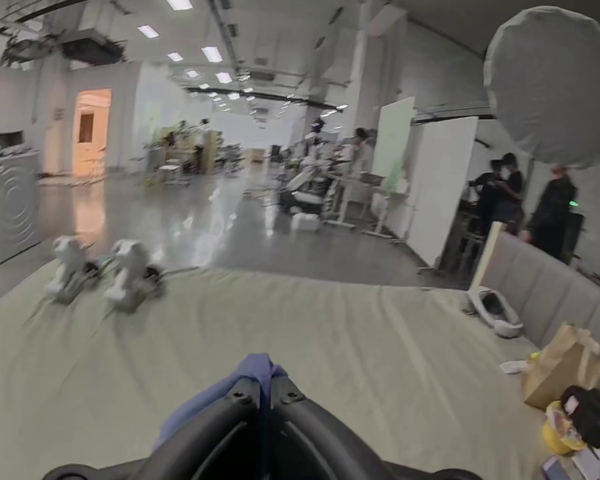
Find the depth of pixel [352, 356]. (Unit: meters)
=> Somewhere near 0.623 meters.
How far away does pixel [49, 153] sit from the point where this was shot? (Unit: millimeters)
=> Maybe 4543 millimeters.
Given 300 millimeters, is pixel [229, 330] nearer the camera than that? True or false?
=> False
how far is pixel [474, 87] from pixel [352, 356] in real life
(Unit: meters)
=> I'd say 8.673 meters.
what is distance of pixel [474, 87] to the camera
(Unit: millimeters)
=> Maybe 6032 millimeters.
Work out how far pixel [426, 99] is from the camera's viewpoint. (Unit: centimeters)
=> Depth: 617.5 centimeters.
